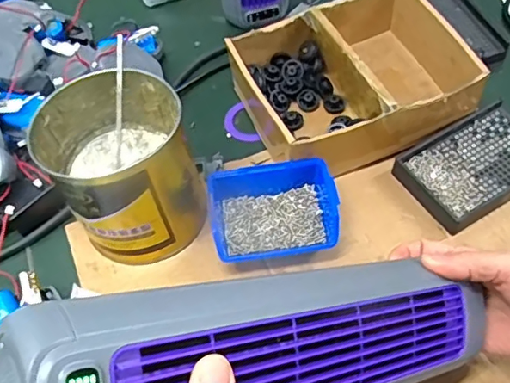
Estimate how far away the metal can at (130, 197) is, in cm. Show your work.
Edges: (70, 81), (187, 246)
True size ≈ 18.0 cm
Apparent size = √((187 - 70)² + (246 - 81)²) = 202 px
Focal length ≈ 520 px
Depth = focal length × true size / apparent size = 520 × 18.0 / 202 = 46.3 cm
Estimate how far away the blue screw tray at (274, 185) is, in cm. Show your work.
Edges: (210, 219), (340, 202)
True size ≈ 12.0 cm
Apparent size = √((340 - 210)² + (219 - 202)²) = 131 px
Depth = focal length × true size / apparent size = 520 × 12.0 / 131 = 47.6 cm
